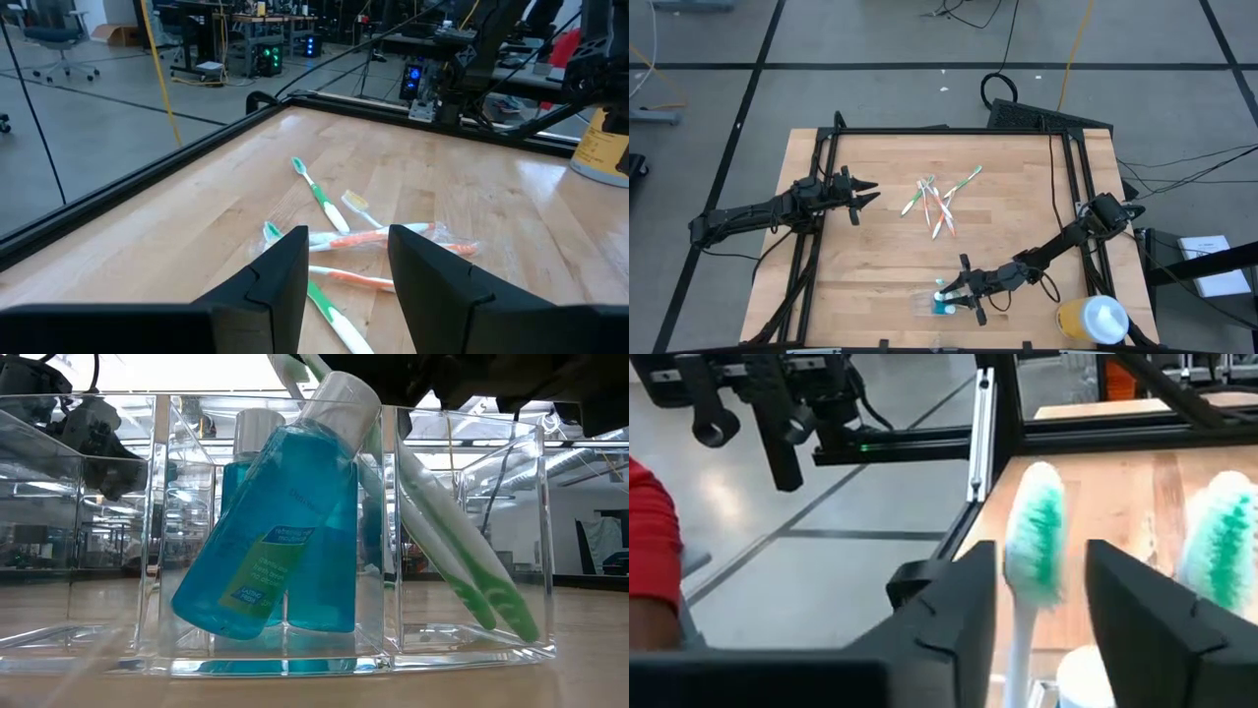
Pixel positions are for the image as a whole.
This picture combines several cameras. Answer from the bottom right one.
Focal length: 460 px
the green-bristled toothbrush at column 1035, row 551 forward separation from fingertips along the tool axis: 8 millimetres
